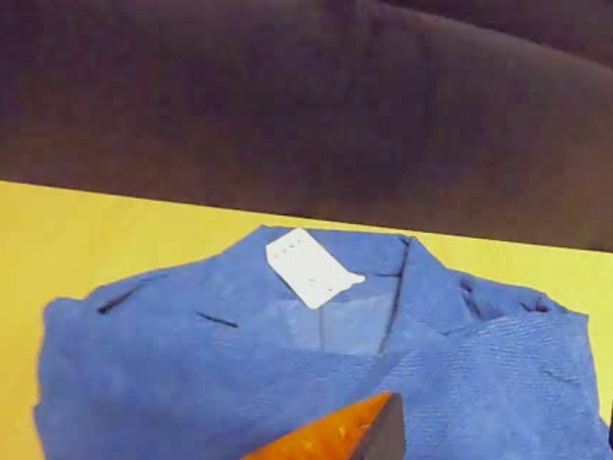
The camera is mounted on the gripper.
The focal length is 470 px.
### Is distance camera to pixel (149, 256) smaller than 30 centimetres? (Y/N)
N

### depth from camera for the white tag @ (311, 265)
[cm]
45.4 centimetres

### What's the as-the-crow-flies distance from the blue garment @ (477, 405) to pixel (221, 96) (cm)?
38.4 centimetres

### Please verify whether the lens is less than 20 centimetres from the blue garment @ (477, 405). (Y/N)
N

### I'd like the distance from the camera to pixel (221, 96). [cm]
44.3 centimetres

### Distance from camera: which is greater, pixel (273, 213) or pixel (444, 404)?
pixel (273, 213)

